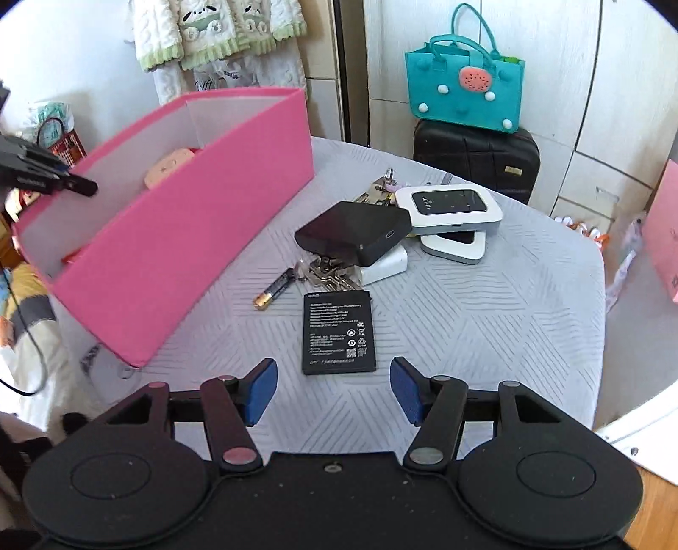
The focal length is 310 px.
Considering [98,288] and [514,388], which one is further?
[98,288]

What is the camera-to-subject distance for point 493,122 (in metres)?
0.649

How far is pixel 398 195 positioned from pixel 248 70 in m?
1.242

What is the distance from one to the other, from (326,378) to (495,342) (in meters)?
0.127

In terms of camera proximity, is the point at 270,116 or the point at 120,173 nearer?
the point at 270,116

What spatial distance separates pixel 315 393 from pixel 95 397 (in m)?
0.194

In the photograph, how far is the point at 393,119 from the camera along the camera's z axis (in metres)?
0.943

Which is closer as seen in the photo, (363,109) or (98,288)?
(98,288)

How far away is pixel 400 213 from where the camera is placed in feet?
0.788

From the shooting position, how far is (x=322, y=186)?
34.1 centimetres

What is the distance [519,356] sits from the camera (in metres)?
0.202

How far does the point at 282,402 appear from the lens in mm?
201

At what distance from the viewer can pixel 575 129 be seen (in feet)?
2.107

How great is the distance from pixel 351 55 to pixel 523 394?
1.341m

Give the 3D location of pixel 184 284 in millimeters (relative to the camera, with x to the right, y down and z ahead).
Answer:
(-118, -8, 232)

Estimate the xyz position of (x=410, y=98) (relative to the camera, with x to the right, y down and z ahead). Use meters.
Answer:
(0.206, -0.520, 0.702)

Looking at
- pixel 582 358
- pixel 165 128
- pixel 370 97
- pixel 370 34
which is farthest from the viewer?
pixel 370 97

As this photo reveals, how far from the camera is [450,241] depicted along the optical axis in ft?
0.859

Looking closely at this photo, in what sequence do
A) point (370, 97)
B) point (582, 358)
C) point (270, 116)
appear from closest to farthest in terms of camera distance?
point (582, 358)
point (270, 116)
point (370, 97)

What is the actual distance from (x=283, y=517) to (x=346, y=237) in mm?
212

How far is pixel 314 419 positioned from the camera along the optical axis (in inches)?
7.55

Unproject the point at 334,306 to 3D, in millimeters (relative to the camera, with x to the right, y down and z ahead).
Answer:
(2, 9, 236)

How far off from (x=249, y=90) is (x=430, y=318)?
308 mm
